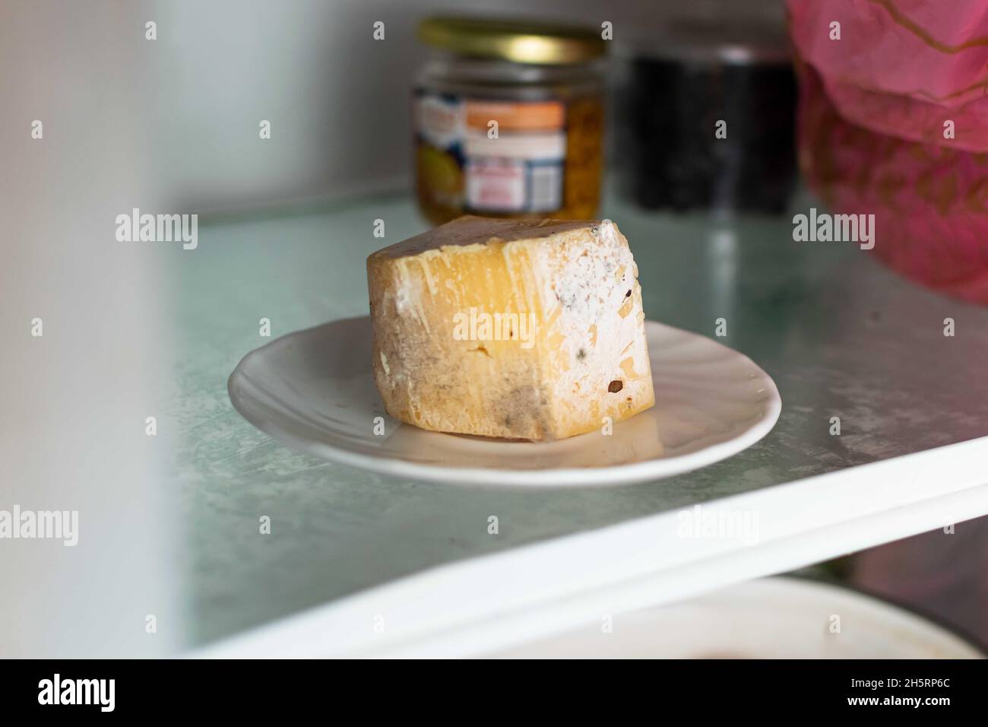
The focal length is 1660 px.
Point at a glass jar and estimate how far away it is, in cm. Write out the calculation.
Location: (508, 121)
Opposite edges: (498, 20), (520, 216)
Span in the image = sqrt((520 - 498)^2 + (216 - 20)^2) = 197 px
True span: about 7.6 cm
Distance = focal length * true span / span in the image = 1660 * 7.6 / 197 = 64.0 cm
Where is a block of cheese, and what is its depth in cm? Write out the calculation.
Location: (510, 328)
Opposite edges: (372, 318), (644, 335)
Span in the image = sqrt((644 - 372)^2 + (335 - 318)^2) = 273 px
True span: about 7.8 cm
Distance = focal length * true span / span in the image = 1660 * 7.8 / 273 = 47.4 cm
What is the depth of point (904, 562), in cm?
64.0
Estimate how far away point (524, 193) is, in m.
0.640
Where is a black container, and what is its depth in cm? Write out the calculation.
Location: (694, 112)
Opposite edges: (691, 207), (729, 26)
Span in the image = sqrt((729 - 691)^2 + (207 - 26)^2) = 185 px
True span: about 8.0 cm
Distance = focal length * true span / span in the image = 1660 * 8.0 / 185 = 71.8 cm
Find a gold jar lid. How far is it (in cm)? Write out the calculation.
Location: (512, 39)
Opposite edges: (419, 30), (605, 48)
Span in the image = sqrt((605 - 419)^2 + (48 - 30)^2) = 187 px
True span: about 7.2 cm
Distance = focal length * true span / span in the image = 1660 * 7.2 / 187 = 63.9 cm
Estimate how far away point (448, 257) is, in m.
0.466
